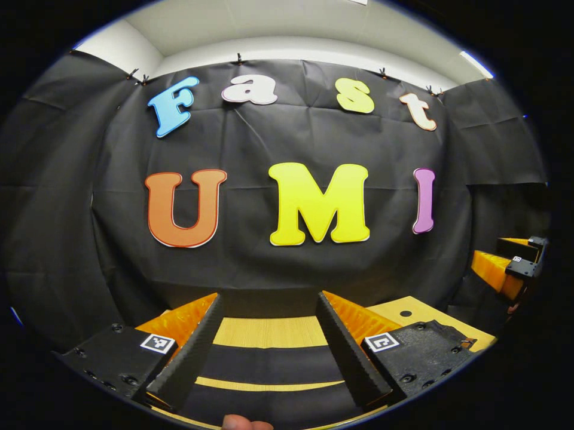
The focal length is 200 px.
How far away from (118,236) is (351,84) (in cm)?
120.8

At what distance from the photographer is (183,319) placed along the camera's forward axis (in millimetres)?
86

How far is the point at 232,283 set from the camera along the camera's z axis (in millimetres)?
566

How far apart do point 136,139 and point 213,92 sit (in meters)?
0.383

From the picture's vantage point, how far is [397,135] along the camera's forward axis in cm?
61.2

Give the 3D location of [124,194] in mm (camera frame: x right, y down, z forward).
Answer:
(-606, -94, 524)

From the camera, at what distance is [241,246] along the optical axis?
564 mm

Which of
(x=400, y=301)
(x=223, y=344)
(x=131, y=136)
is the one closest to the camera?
(x=223, y=344)

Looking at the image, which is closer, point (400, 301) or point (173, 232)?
point (173, 232)

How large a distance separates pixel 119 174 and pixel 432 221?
127.6 cm

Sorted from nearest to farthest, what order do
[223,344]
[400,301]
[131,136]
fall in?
1. [223,344]
2. [131,136]
3. [400,301]

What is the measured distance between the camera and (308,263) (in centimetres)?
58.7

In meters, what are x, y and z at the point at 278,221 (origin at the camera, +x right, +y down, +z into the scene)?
(-0.024, 0.022, 0.577)

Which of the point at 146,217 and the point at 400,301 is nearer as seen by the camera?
the point at 146,217

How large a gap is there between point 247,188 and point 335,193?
27.7 centimetres

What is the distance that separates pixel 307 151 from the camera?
1.953 ft

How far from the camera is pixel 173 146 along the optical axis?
0.559 meters

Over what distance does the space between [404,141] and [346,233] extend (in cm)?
49.2

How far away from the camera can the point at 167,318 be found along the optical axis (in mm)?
82

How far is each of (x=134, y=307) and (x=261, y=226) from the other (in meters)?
0.697

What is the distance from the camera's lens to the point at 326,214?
590mm

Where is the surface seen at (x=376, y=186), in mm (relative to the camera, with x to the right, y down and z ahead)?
(315, -113, 610)
